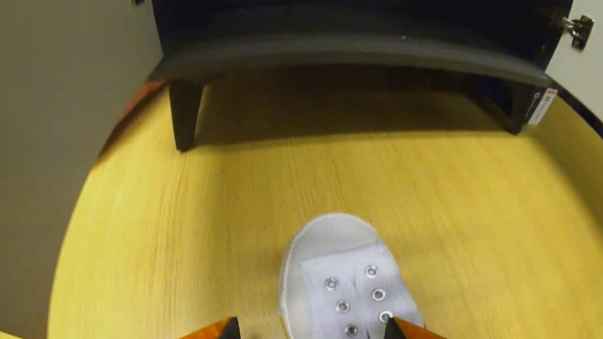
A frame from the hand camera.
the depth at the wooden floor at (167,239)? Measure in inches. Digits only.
8.3
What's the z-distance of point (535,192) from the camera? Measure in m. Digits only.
0.232
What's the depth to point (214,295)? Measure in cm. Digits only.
17.8
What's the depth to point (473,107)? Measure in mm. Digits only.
357
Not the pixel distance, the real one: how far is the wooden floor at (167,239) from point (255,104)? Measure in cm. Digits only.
21.2
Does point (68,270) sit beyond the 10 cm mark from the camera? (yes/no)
Yes.
